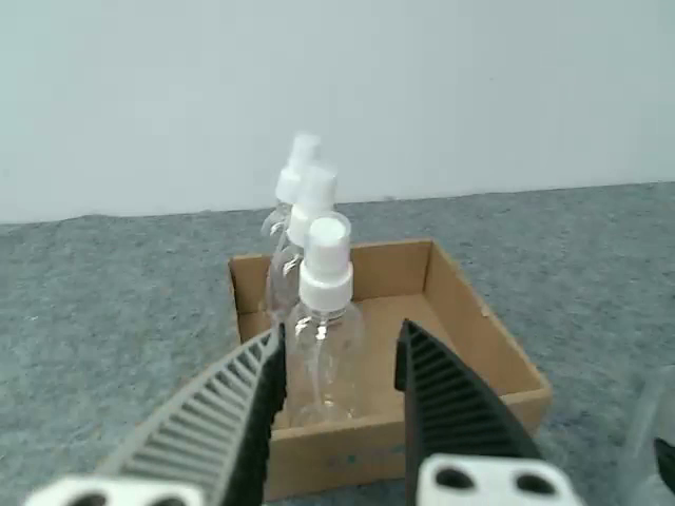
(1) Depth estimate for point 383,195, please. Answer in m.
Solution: 0.625 m.
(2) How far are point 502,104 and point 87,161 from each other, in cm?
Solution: 48.1 cm.
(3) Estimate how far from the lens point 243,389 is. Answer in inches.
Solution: 4.0 in.
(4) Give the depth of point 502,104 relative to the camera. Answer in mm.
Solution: 573 mm.
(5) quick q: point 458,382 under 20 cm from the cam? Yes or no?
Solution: Yes.
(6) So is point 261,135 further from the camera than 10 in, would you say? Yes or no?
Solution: Yes.
